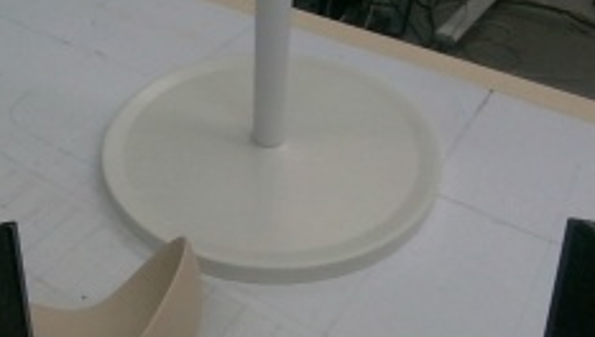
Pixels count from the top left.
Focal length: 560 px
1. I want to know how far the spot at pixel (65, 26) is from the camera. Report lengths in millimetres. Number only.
475
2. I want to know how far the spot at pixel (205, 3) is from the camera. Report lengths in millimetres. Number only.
520
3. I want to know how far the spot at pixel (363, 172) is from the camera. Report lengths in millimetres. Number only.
334
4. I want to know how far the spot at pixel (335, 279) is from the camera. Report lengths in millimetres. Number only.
287
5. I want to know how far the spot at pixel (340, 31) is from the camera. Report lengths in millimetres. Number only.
494
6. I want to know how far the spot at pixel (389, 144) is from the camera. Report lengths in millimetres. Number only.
357
